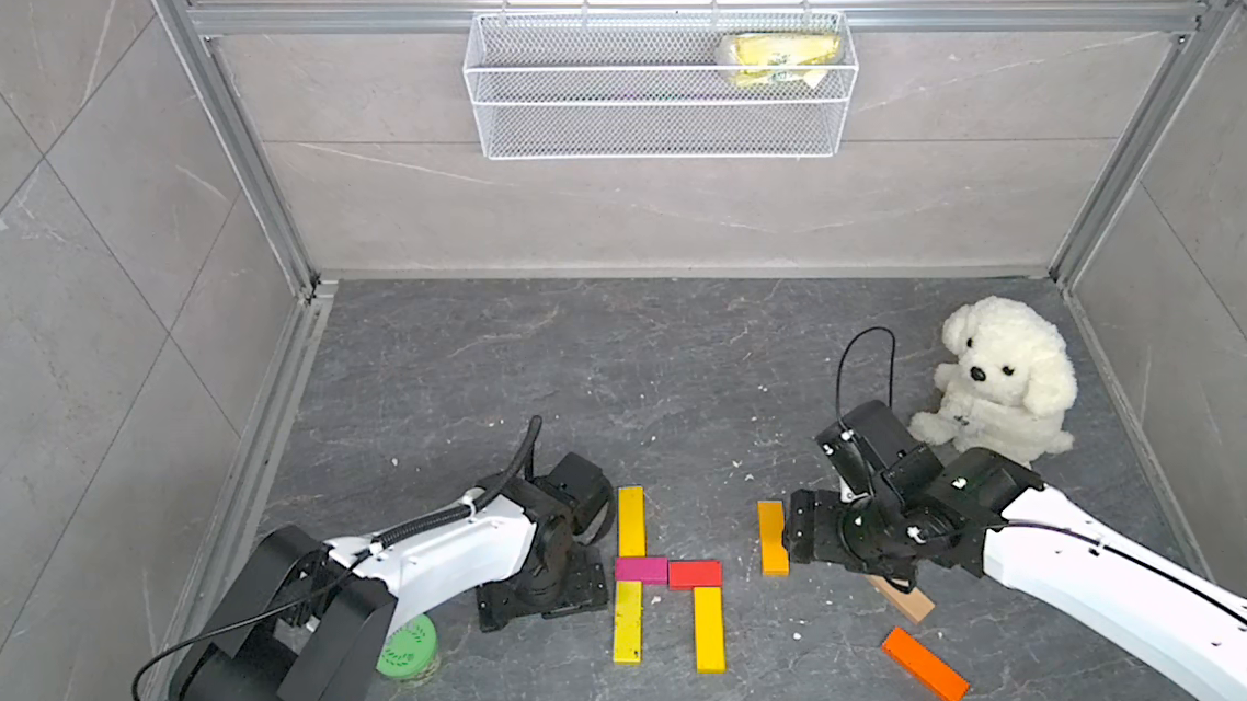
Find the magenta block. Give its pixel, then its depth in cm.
(653, 567), 92.6 cm
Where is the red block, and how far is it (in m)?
(684, 575), 0.919 m
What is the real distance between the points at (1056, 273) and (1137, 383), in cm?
22.4
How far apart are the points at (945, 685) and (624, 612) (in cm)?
34.7
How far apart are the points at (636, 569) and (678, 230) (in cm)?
52.6
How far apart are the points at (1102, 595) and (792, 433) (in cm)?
56.3
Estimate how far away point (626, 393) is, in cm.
109.3
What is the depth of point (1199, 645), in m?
0.454
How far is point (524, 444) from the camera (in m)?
0.711
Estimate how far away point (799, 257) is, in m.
1.255
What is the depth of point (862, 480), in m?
0.647
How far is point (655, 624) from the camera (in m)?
0.890
